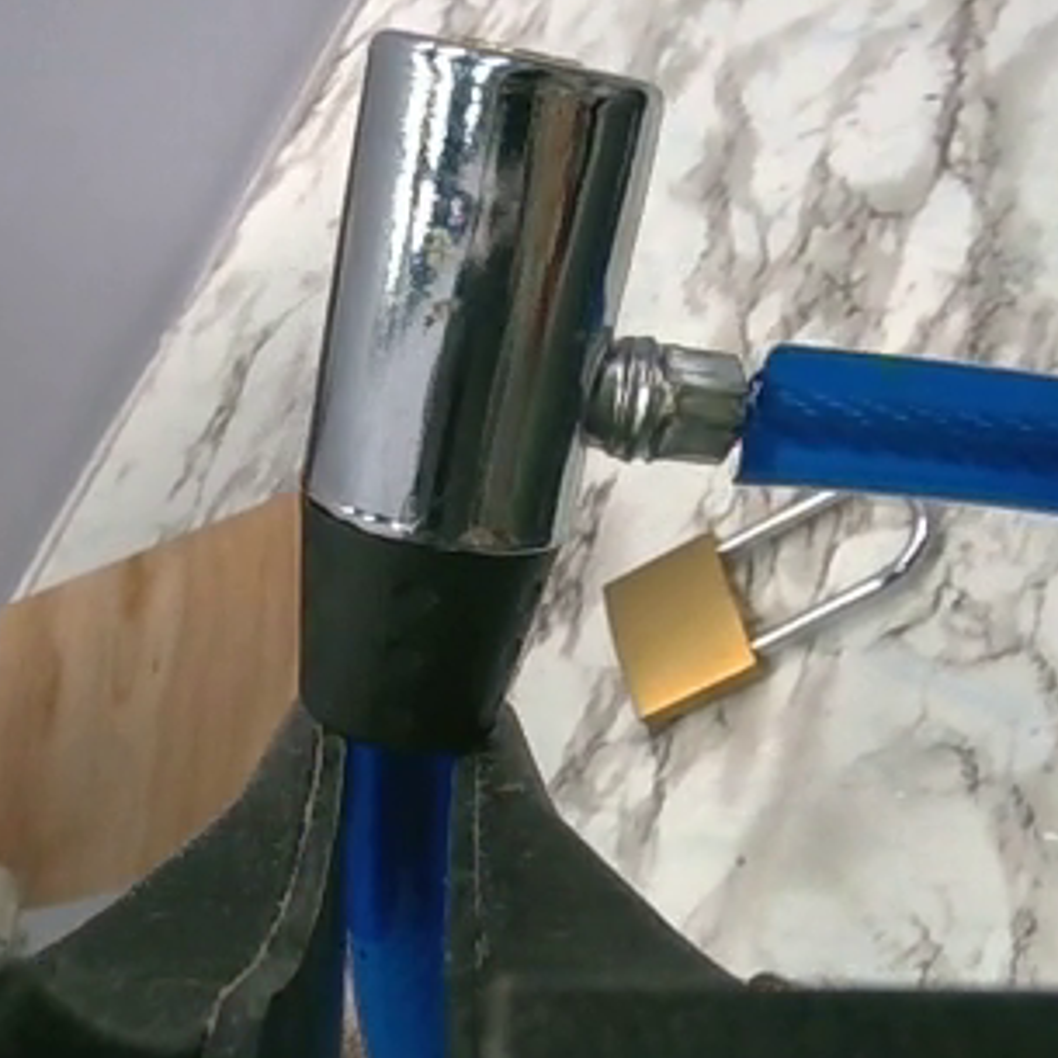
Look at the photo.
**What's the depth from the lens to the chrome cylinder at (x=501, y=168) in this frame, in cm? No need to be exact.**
10

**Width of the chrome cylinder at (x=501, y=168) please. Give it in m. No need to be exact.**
0.02

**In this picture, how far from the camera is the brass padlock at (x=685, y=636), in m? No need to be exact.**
0.46

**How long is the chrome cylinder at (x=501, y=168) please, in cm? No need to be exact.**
4

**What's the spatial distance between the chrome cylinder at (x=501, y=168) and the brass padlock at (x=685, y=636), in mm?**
369

